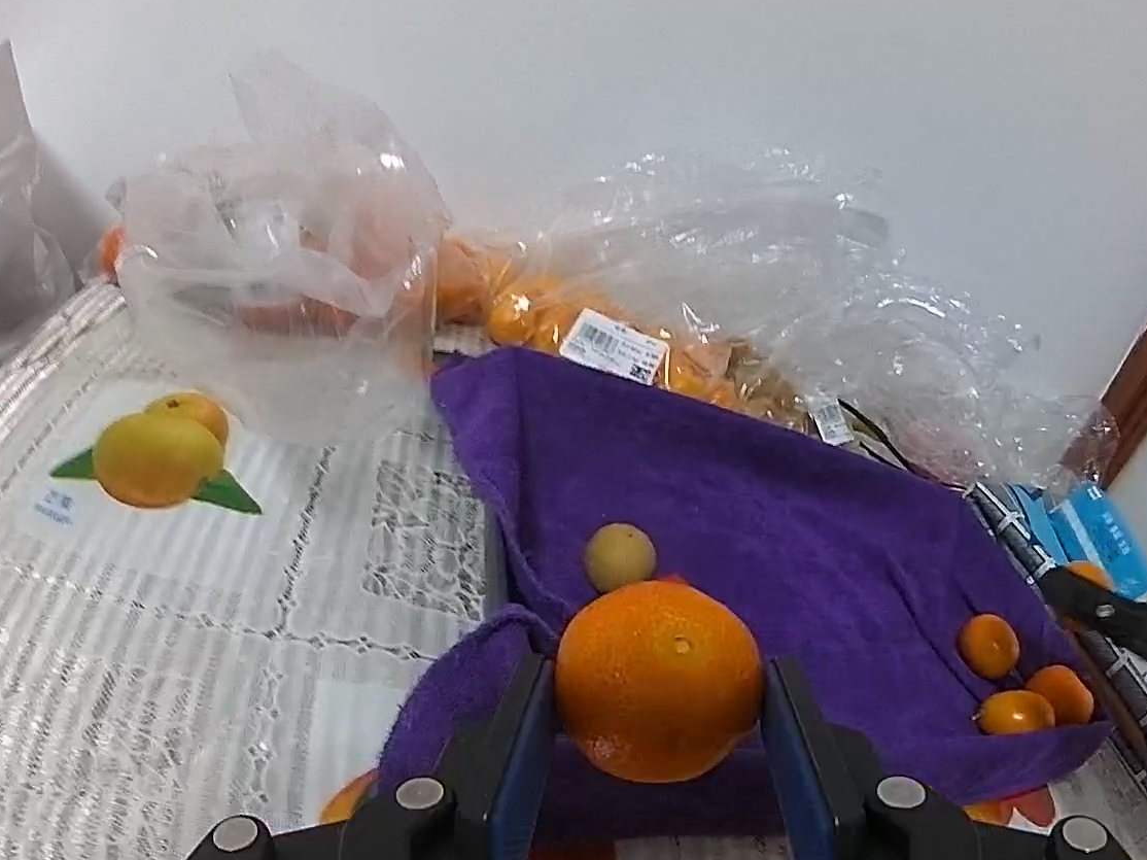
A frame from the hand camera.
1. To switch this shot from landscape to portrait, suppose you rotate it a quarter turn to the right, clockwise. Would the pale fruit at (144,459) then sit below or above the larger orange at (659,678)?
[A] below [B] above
[B]
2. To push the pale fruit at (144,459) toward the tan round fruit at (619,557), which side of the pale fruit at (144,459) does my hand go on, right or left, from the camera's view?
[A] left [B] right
[A]
